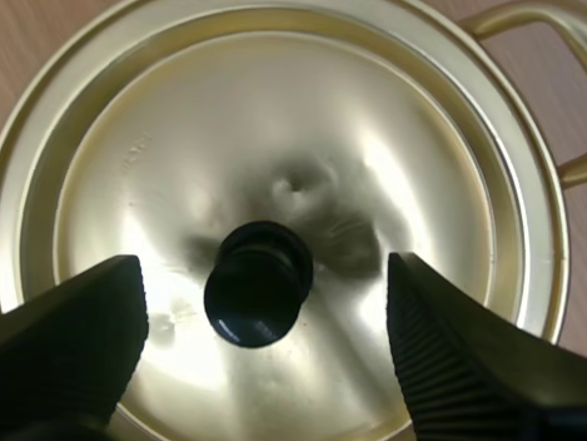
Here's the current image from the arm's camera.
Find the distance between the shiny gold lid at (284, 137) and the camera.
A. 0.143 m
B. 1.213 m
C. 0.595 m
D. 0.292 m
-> A. 0.143 m
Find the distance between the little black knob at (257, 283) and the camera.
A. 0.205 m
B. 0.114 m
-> B. 0.114 m
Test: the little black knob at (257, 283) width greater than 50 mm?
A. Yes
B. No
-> B. No
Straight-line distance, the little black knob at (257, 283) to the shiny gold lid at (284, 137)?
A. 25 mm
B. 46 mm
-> B. 46 mm
